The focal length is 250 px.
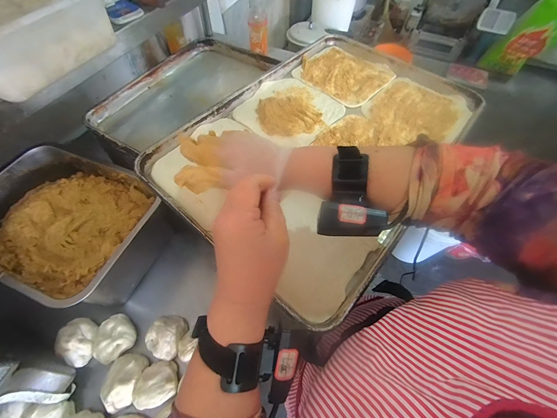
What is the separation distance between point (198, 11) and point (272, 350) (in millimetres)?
1279

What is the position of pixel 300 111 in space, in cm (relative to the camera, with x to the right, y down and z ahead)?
(4.4, -19.8, 50.3)

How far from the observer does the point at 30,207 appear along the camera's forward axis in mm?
485

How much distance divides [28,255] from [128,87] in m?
0.40

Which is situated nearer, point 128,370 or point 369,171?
point 369,171

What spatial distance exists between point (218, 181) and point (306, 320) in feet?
0.65

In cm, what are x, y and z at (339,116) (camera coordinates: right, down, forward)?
(12.3, -18.7, 50.1)

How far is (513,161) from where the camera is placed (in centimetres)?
23.0

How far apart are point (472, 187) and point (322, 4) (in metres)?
1.85

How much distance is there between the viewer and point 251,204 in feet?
0.68

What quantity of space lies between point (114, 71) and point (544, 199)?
110.6 centimetres

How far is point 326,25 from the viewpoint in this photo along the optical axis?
164.9 cm

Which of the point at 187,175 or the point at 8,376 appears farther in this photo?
the point at 8,376

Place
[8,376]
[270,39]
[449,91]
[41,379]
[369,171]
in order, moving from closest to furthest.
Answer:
[369,171] < [8,376] < [41,379] < [449,91] < [270,39]

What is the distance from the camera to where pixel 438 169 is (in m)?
0.23

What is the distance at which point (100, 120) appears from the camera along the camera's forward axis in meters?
0.53

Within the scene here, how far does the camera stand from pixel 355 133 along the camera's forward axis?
48.0cm

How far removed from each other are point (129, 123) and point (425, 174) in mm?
569

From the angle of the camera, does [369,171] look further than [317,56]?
No

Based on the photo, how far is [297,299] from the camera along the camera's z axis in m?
0.32

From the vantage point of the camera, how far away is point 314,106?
51.4 centimetres

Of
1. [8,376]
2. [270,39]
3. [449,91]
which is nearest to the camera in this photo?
[8,376]

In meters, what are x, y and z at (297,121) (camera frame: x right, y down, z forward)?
(0.038, -0.175, 0.492)
